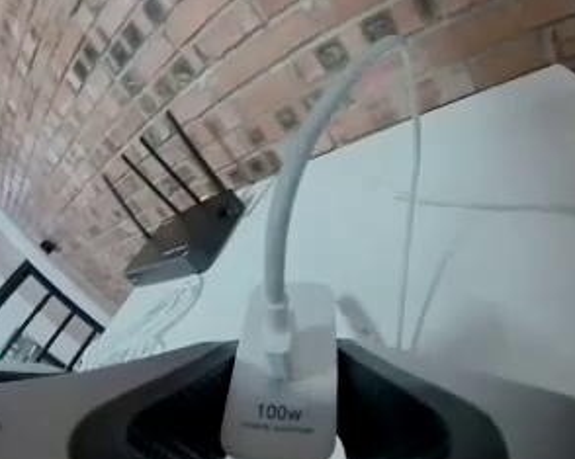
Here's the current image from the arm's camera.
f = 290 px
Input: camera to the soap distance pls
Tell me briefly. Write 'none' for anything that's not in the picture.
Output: none
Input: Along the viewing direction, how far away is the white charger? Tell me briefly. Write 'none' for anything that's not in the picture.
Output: In this image, the depth of the white charger is roughly 9 centimeters.
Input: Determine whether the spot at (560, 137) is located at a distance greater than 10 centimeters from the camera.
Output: Yep.
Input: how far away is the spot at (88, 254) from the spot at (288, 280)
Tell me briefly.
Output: Taking depth into account, the spot at (288, 280) and the spot at (88, 254) are 137 centimeters apart.
